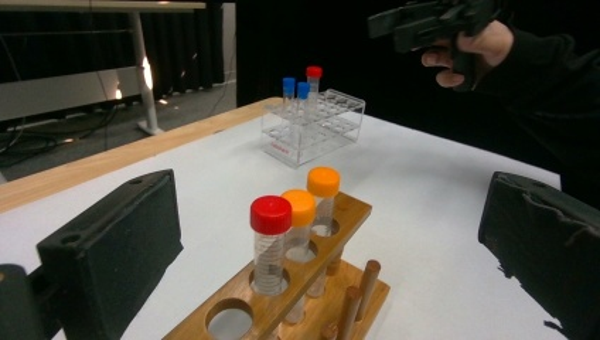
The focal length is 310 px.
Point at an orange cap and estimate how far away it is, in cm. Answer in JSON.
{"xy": [300, 199], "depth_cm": 17.0}
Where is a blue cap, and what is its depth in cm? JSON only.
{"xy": [303, 85], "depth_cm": 40.4}
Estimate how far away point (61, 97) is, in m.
1.439
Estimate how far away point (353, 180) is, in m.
0.431
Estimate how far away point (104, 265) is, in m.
0.062
